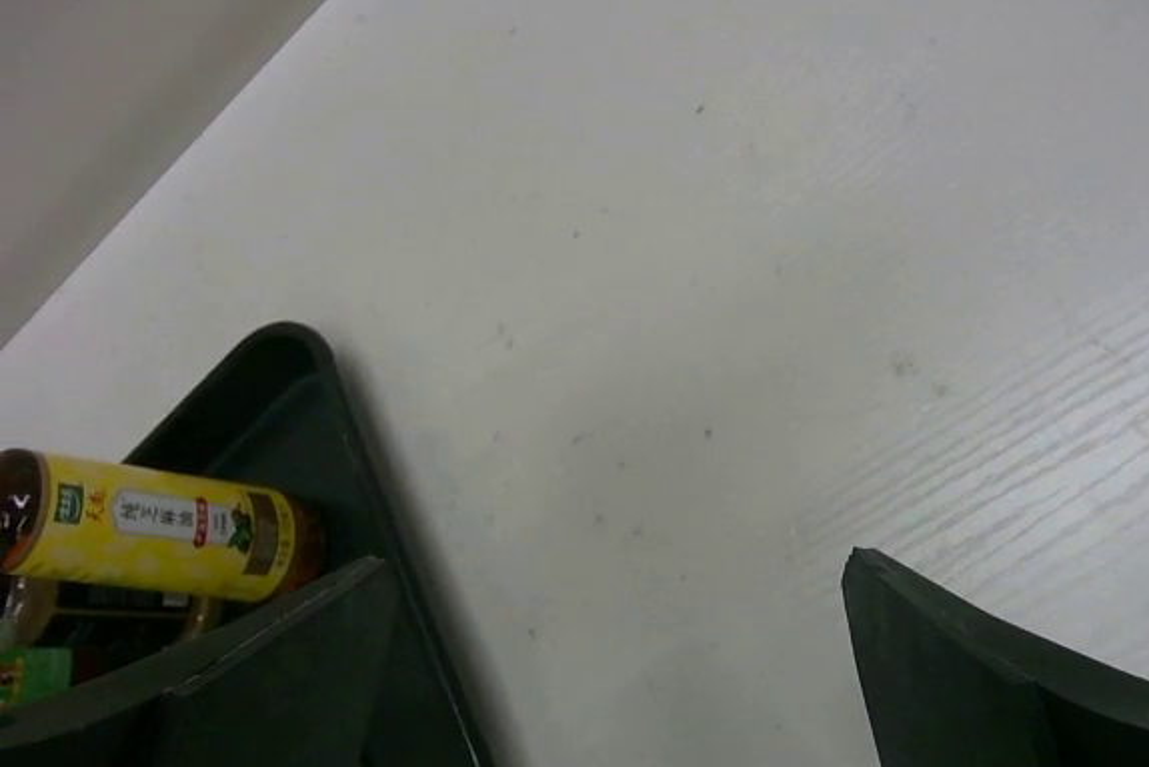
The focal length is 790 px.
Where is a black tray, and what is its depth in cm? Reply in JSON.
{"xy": [269, 421], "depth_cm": 34.5}
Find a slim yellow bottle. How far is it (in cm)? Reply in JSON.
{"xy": [83, 521], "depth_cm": 23.3}
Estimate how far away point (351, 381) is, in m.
0.326
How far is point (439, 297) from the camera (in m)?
0.313
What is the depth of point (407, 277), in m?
0.324
